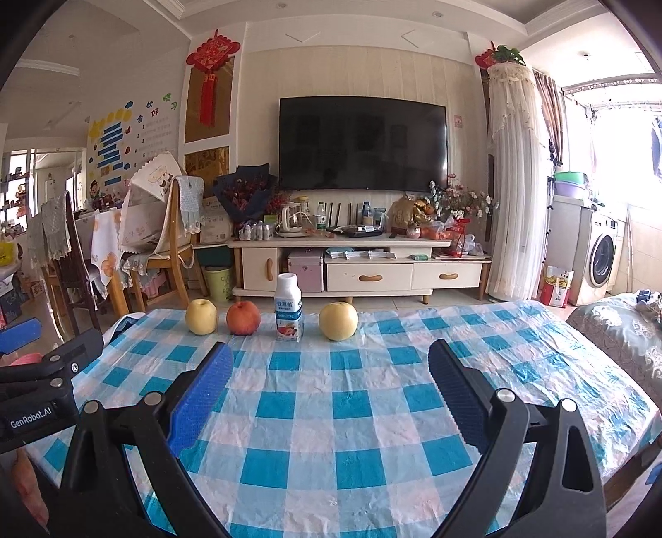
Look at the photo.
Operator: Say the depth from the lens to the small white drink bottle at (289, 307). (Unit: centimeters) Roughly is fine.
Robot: 48 centimeters
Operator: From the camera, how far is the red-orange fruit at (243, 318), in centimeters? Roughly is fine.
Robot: 50 centimeters
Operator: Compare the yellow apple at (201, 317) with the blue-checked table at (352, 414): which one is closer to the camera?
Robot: the blue-checked table
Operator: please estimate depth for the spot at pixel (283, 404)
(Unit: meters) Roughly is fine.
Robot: 0.33 meters
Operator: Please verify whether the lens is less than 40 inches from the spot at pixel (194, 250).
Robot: no
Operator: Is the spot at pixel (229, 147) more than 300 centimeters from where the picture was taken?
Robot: no
